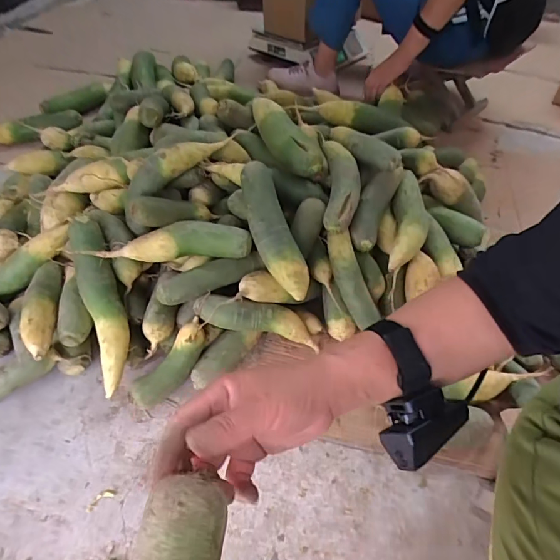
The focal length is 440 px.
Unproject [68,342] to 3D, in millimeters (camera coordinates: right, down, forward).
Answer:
(-343, 101, 707)

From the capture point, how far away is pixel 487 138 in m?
1.302

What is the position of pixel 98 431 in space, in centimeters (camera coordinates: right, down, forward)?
(-29.1, 24.3, 69.9)

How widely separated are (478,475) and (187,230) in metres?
0.596

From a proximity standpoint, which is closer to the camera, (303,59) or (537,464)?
(537,464)

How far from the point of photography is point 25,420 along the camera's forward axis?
2.307 ft

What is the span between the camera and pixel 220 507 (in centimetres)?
23.6

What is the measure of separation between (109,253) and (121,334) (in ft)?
0.436

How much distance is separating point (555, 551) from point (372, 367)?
0.546 feet

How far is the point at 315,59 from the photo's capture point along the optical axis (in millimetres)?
1498

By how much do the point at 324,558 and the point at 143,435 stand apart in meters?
0.325

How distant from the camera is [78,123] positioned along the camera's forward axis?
122.3 centimetres

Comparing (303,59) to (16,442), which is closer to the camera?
(16,442)

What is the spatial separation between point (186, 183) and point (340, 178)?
0.282 meters

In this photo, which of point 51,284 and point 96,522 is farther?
point 51,284

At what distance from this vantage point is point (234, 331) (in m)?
0.753

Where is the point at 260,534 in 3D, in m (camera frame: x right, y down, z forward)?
(-0.027, 0.354, 0.605)

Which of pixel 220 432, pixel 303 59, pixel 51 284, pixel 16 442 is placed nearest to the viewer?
pixel 220 432

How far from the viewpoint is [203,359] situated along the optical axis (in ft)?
2.437

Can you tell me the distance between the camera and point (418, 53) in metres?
1.059

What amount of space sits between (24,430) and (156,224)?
390 mm

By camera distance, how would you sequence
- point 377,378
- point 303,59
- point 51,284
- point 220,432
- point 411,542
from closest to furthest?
1. point 220,432
2. point 377,378
3. point 411,542
4. point 51,284
5. point 303,59

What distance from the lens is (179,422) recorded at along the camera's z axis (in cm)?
28.4
